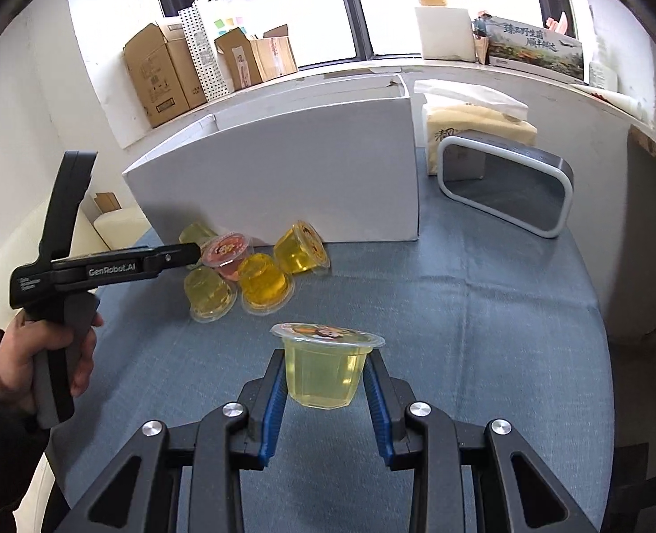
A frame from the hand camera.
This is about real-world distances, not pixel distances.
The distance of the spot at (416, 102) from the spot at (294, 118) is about 33 centimeters.
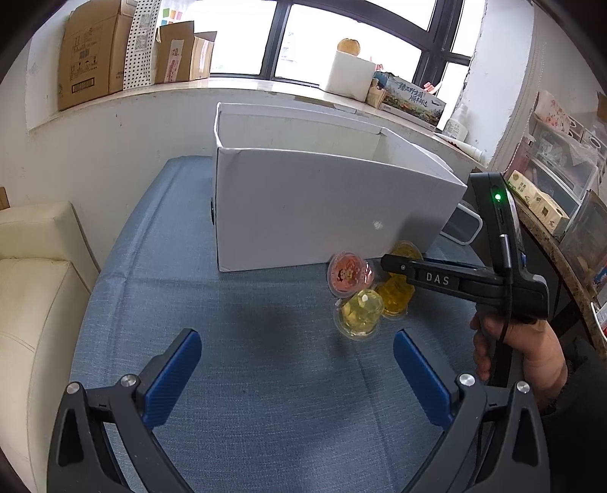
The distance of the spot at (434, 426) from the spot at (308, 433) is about 11 centimeters.
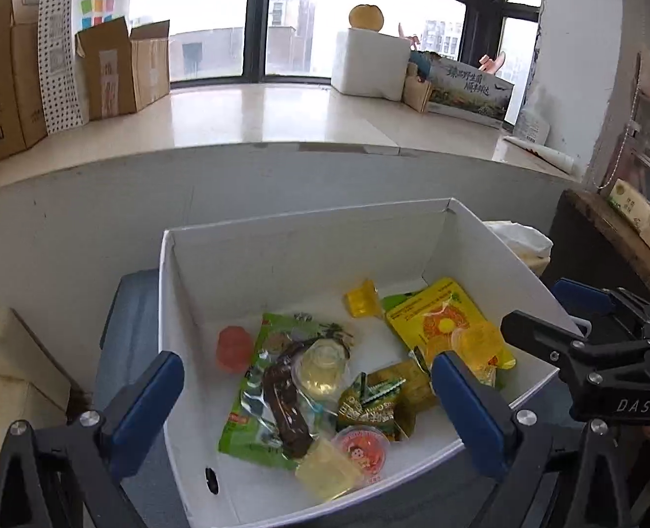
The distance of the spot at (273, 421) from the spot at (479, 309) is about 23 centimeters.
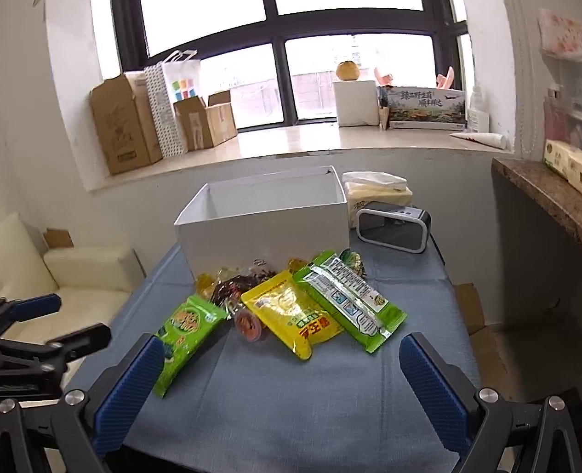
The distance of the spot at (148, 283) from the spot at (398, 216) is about 49 centimeters.
